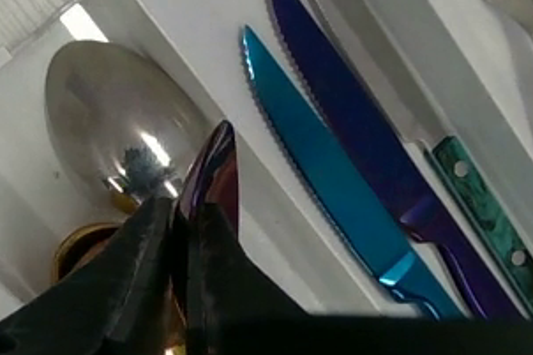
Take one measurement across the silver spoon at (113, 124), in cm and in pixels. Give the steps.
Physical size ≈ 4.4 cm
Opposite edges: (67, 171), (165, 73)
Size in the image = √((165 − 67)² + (171 − 73)²) = 139 px
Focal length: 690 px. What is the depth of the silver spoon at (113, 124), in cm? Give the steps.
Distance = focal length × physical size ÷ size in the image = 690 × 4.4 ÷ 139 = 21.8 cm
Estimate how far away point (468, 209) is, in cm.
26.3
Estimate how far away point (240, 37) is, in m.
0.236
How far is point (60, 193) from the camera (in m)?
0.220
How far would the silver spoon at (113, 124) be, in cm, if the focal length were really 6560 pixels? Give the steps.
Distance = focal length × physical size ÷ size in the image = 6560 × 4.4 ÷ 139 = 207.7 cm
